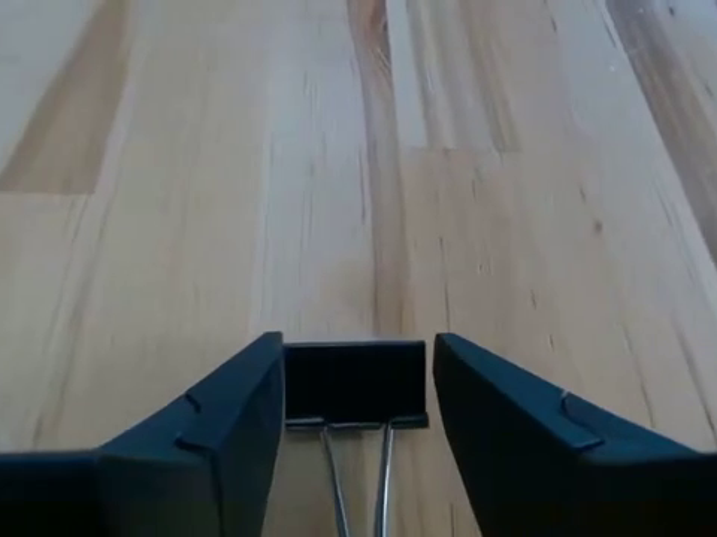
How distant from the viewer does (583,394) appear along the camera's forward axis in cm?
12.4

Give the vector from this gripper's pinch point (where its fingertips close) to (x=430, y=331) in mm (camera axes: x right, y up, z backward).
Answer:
(17, 2, -19)

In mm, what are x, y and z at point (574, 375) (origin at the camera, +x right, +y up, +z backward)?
(54, -27, -126)

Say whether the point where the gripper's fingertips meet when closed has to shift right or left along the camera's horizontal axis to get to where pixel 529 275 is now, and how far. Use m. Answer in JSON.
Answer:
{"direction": "right", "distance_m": 0.045}

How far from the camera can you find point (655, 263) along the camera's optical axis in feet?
0.472

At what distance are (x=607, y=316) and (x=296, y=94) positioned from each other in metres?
0.118

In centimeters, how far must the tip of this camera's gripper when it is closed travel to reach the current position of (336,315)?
2.1

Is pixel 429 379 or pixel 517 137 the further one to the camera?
pixel 517 137

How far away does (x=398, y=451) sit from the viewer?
0.114 m

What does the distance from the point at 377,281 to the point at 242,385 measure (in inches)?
2.56

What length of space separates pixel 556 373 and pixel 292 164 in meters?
0.095

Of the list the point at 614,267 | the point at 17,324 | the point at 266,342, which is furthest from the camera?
the point at 614,267

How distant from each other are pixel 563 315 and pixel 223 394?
9.8 centimetres

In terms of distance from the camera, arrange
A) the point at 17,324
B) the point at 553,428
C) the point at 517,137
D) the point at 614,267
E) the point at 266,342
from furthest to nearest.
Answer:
the point at 517,137
the point at 614,267
the point at 17,324
the point at 266,342
the point at 553,428

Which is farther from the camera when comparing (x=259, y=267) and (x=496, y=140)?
(x=496, y=140)

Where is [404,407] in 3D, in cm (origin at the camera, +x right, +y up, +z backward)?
(1.0, -3.2, -11.1)

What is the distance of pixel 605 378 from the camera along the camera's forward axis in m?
0.127

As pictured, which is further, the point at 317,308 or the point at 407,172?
the point at 407,172

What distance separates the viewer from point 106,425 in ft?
0.361

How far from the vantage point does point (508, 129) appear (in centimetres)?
16.4

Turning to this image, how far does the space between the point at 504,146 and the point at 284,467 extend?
0.387ft

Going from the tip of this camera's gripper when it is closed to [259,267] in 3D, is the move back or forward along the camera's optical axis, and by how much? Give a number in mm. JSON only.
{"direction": "forward", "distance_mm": 24}

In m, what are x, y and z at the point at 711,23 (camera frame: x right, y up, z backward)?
(0.136, 0.095, -0.198)

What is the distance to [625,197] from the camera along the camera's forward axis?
0.506ft

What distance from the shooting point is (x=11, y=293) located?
0.405 feet

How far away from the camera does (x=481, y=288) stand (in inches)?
5.34

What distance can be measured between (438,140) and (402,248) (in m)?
0.043
